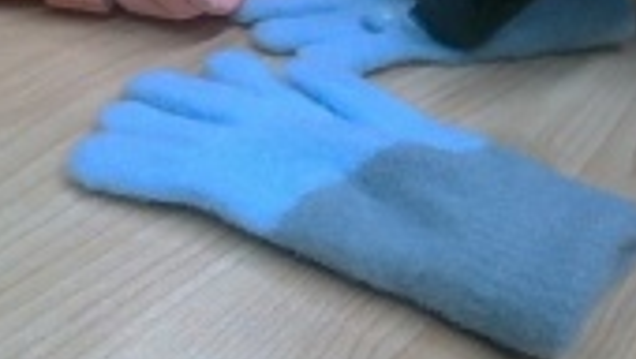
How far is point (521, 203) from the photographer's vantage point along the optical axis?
0.627ft

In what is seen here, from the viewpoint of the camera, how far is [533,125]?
0.248 m

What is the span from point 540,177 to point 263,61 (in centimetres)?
9.6

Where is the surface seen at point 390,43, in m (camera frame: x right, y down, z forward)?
(0.023, -0.044, 0.266)

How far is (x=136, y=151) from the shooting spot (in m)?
0.201

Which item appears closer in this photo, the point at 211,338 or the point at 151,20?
the point at 211,338

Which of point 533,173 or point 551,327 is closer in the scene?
point 551,327

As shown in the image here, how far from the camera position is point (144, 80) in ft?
0.743

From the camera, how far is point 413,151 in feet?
0.670

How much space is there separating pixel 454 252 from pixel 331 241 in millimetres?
26

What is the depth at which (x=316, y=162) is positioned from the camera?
19.9 cm

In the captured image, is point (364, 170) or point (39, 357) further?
point (364, 170)

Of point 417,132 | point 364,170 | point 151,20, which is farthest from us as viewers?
point 151,20

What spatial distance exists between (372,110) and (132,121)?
2.59 inches

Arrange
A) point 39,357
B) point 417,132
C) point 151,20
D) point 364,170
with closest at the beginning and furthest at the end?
point 39,357 < point 364,170 < point 417,132 < point 151,20

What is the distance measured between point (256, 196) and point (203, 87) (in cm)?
4.9

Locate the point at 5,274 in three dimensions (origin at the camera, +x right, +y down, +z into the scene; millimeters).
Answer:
(-69, 21, 172)

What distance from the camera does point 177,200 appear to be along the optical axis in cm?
19.3

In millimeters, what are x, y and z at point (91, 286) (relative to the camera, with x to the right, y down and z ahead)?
(-50, 23, 173)

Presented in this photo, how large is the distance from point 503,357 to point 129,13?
17.2 centimetres

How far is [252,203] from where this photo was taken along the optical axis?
188mm

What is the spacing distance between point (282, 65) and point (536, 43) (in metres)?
0.087

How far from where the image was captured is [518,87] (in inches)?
10.44
